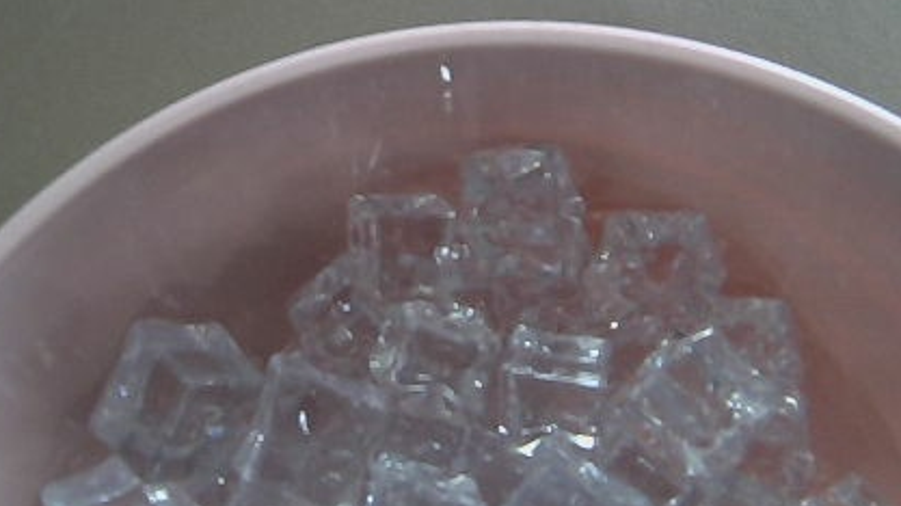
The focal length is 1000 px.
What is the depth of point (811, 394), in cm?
19.4
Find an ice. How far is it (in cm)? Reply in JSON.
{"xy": [173, 409], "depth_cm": 19.3}
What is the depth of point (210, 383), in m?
0.195
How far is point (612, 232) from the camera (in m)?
0.190
